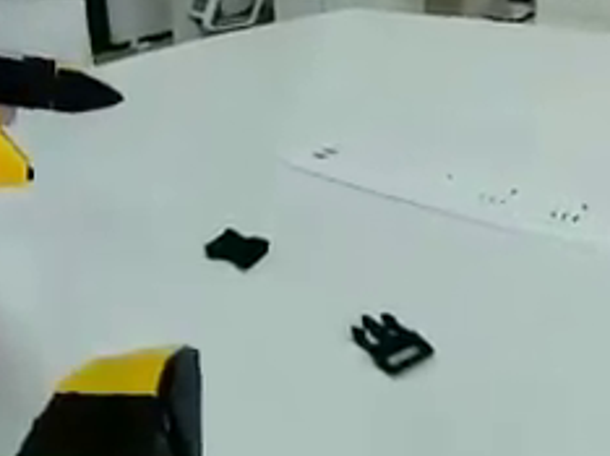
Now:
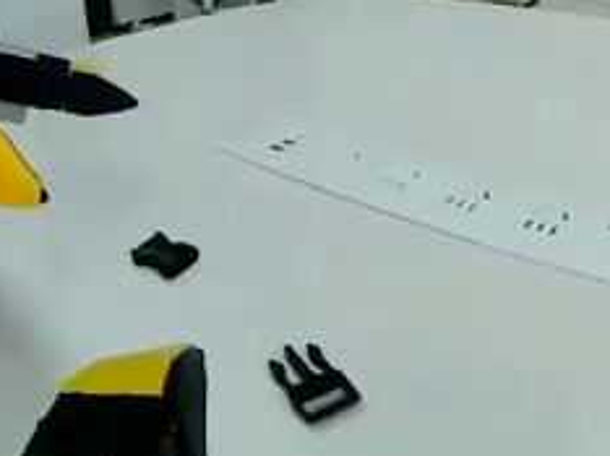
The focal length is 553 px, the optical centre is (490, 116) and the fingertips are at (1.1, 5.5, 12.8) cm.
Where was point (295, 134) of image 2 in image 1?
[333, 144]
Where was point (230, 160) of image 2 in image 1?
[278, 168]
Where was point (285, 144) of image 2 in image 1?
[327, 153]
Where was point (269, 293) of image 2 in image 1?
[331, 277]
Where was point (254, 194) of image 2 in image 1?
[306, 196]
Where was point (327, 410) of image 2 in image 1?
[405, 363]
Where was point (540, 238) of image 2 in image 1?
[564, 225]
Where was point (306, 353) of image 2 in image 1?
[382, 320]
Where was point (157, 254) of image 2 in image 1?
[229, 247]
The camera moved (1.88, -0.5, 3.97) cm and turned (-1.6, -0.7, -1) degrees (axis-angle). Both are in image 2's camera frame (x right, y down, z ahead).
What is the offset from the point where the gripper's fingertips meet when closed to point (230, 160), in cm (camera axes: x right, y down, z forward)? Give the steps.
Same point in image 1: (278, 168)
Lens distortion: too large to triangulate
Depth by eye ≈ 29.9 cm
Right of the camera ≈ -15.3 cm
Down from the camera ≈ 2.6 cm
From the fingertips = (right, down, depth) - fingertips = (-15.3, 2.6, 29.9) - (1.1, 5.5, 12.8) = (-16.4, -2.9, 17.1) cm
Is that point where the fingertips would close? no
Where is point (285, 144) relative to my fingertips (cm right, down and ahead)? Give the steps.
Same point in image 1: (327, 153)
Lens distortion: too large to triangulate
Depth by eye ≈ 32.5 cm
Right of the camera ≈ -12.7 cm
Down from the camera ≈ 1.7 cm
From the fingertips = (right, down, depth) - fingertips = (-12.7, 1.7, 32.5) - (1.1, 5.5, 12.8) = (-13.8, -3.8, 19.7) cm
Is that point where the fingertips would close? no
